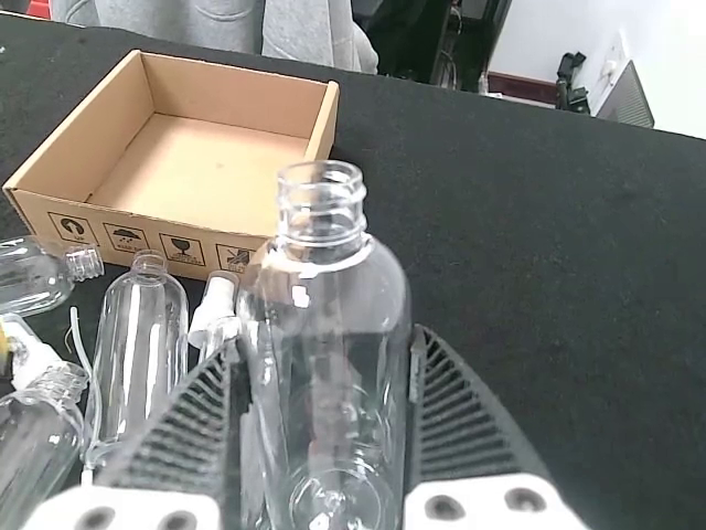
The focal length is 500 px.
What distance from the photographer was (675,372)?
0.28 metres

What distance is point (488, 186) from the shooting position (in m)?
0.36

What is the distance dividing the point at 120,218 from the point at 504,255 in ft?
0.75

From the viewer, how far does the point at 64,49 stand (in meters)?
0.44

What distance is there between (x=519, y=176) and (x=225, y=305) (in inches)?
9.18

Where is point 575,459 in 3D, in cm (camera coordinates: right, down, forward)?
(11.2, 9.8, 24.6)

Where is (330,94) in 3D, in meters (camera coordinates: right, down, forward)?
(-0.010, -0.111, 0.336)

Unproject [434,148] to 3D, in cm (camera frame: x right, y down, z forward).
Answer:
(6.8, -8.5, 38.4)

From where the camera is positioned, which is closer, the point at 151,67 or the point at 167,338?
the point at 167,338

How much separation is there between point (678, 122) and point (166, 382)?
965mm

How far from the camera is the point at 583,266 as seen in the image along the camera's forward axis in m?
0.32

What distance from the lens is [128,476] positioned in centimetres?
9.0

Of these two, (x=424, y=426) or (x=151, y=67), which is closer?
(x=424, y=426)

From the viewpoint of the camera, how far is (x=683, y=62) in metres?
0.89

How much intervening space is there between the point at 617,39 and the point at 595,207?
1068 millimetres

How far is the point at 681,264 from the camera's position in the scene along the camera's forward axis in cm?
32.8

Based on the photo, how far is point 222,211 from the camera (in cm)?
33.2

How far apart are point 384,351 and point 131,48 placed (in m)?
0.44

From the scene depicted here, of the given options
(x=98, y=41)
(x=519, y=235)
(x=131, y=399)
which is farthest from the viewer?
(x=98, y=41)

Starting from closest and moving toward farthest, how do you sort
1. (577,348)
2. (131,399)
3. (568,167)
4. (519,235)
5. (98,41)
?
1. (131,399)
2. (577,348)
3. (519,235)
4. (568,167)
5. (98,41)

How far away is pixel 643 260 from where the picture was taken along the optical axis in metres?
0.33

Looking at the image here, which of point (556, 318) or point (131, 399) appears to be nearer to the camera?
point (131, 399)

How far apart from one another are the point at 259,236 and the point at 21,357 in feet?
0.42
